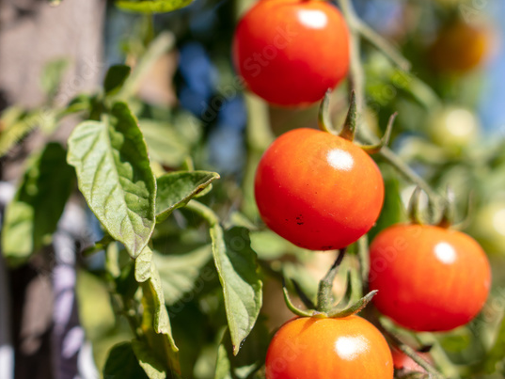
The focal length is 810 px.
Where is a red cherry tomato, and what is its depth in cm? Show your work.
Position in the image: (318, 189)
Opposite edges: (259, 163), (377, 216)
Size in the image = √((377 - 259)² + (216 - 163)²) = 129 px
Physical size ≈ 3.1 cm
Depth = focal length · physical size / size in the image = 810 · 3.1 / 129 = 19.5 cm
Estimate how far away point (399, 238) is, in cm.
21.5
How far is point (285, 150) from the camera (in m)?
0.196
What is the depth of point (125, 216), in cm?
19.3
